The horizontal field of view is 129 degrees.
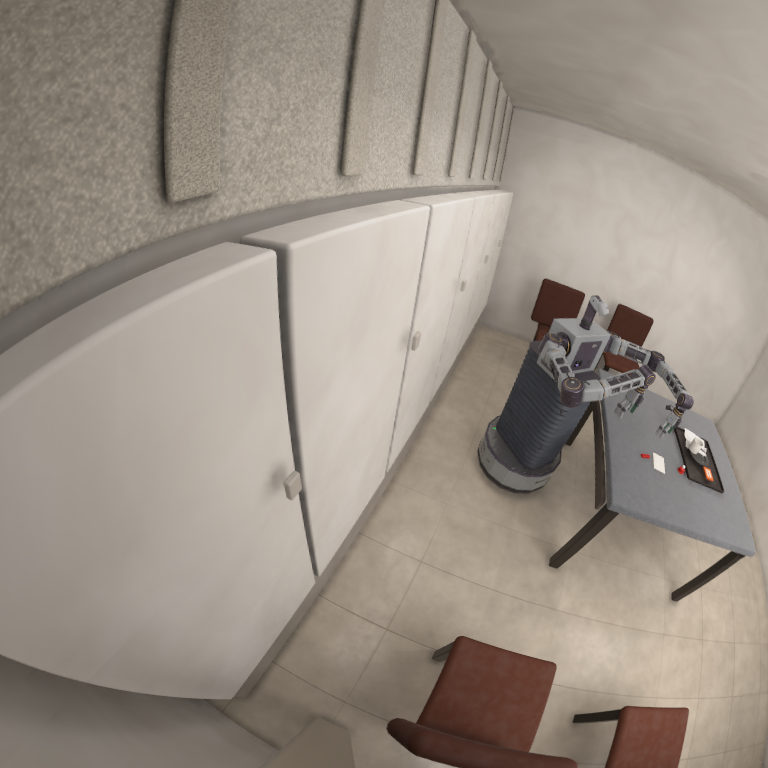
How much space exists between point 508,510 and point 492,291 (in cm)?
266.8

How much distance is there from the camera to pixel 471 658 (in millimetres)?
979

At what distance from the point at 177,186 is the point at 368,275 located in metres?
0.463

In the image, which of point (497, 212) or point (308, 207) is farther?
point (497, 212)

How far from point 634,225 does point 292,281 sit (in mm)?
3804

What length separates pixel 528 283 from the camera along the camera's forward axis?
3565mm

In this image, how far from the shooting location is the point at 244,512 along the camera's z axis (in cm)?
60.1

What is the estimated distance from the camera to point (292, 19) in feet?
1.162

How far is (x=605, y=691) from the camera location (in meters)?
1.036

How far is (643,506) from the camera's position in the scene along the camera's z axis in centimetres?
124.5

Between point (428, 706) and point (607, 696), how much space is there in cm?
123.1

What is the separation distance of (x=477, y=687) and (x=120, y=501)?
132.5 centimetres

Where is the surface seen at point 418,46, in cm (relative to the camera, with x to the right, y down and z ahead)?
(11.4, -111.3, 72.4)

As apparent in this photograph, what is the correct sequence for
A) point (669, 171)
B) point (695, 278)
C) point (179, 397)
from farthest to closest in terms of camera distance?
point (695, 278) → point (669, 171) → point (179, 397)

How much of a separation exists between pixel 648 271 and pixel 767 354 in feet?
6.680

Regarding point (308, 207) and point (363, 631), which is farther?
point (363, 631)

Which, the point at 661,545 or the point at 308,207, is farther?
the point at 661,545

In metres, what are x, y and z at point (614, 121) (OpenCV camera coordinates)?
(1.971, -2.245, 1.810)

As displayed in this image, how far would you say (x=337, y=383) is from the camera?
80.8 cm

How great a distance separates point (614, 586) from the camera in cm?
157.7

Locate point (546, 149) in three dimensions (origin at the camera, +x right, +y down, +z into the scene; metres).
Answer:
(1.680, -2.424, 2.654)

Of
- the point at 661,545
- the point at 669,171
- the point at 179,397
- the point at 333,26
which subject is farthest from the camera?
the point at 669,171

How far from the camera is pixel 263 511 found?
26.48 inches
